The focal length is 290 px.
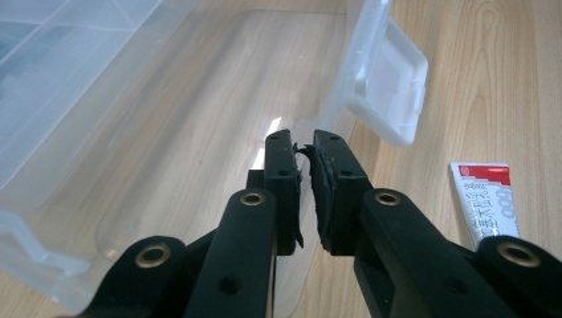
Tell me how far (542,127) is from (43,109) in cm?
47.5

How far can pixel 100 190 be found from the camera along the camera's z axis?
0.26 metres

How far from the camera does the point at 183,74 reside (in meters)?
0.31

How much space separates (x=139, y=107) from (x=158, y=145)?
0.06 meters

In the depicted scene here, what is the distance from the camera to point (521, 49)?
0.24 metres

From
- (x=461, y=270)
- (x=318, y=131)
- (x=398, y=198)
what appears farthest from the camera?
(x=318, y=131)

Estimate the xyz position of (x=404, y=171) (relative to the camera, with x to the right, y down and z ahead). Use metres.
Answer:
(0.089, 0.009, 0.207)

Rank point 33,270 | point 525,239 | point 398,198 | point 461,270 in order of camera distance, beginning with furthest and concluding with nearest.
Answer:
point 33,270 → point 525,239 → point 398,198 → point 461,270

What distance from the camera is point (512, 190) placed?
18.7 centimetres

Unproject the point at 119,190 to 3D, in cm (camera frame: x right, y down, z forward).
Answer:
(-14.1, 2.7, 25.0)

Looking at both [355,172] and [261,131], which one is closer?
[355,172]

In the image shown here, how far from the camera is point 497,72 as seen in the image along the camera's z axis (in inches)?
9.17

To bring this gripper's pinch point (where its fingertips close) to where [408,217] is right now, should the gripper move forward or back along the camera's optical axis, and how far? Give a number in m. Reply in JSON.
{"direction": "back", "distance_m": 0.044}

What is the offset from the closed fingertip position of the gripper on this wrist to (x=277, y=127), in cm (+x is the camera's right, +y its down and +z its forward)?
(-1.3, -2.9, 13.8)

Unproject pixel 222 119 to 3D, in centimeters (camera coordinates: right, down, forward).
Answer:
(-5.5, -3.6, 26.7)

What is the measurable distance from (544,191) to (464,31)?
0.16 meters

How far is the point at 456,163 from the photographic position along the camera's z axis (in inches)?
7.84

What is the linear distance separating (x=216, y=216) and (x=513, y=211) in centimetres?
19.4

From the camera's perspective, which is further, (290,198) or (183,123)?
(183,123)

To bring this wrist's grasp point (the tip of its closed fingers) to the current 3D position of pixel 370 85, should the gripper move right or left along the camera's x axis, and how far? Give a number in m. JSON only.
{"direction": "right", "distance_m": 0.034}

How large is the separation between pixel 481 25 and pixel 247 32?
232mm

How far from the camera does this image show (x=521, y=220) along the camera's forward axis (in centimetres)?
17.7

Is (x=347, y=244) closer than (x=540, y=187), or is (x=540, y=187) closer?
(x=347, y=244)

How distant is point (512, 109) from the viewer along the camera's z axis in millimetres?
214

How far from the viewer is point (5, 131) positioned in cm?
31.9

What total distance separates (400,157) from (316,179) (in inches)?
5.30

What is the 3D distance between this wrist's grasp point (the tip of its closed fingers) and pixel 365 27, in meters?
0.09
